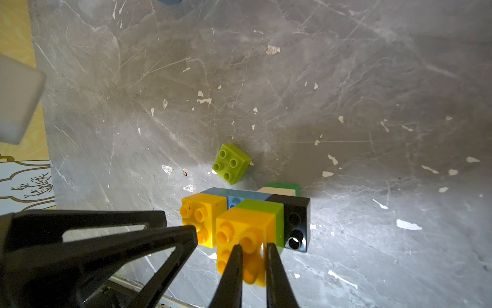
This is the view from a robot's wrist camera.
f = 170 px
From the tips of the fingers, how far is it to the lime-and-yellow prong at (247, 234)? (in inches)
around 0.8 inches
